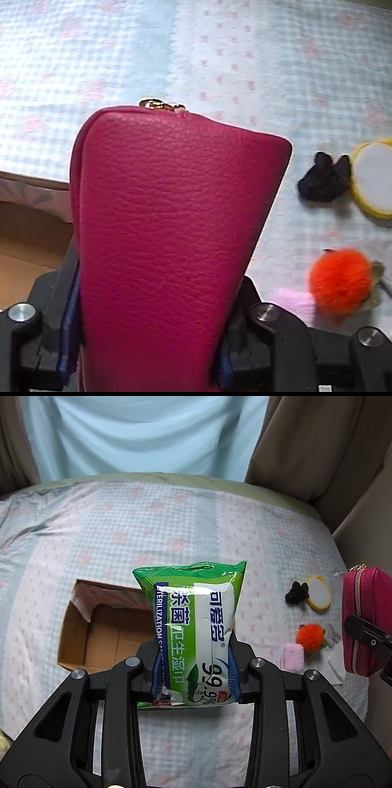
> Checking: how far is the spot at pixel 237,327 from the pink pouch seen at 169,256 in cm?
It comes to 2.4 cm.
> 4 cm: is the pink pouch seen at 169,256 farther than that from the camera? Return a boolean.
True
> Is the spot at pixel 167,296 located more distant from the camera compared to the spot at pixel 47,204? Return a boolean.
False
> How far back from the lens is the spot at pixel 144,305 in cm?
The spot at pixel 144,305 sits about 7.9 cm away.
> So how far is the spot at pixel 47,204 from the spot at pixel 102,142 in cm?
Estimated: 35.8 cm.
> Estimate how far from the lens the spot at pixel 237,327 is. (in cm)
8.2 cm.
> Distance, the spot at pixel 123,327 to the spot at pixel 144,305 in cm?
They're about 0.8 cm apart.
> If you measured straight from the spot at pixel 167,296 to the spot at pixel 337,305 with a ruler, what would you get in cm?
Around 32.6 cm, point to point.
